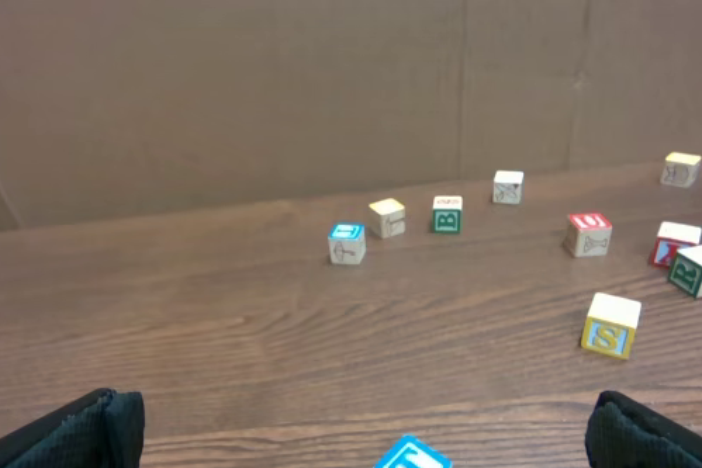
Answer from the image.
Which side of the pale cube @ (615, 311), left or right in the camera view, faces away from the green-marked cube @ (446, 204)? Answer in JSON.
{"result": "right"}
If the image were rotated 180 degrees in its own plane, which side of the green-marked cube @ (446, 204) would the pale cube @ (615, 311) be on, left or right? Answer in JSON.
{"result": "left"}
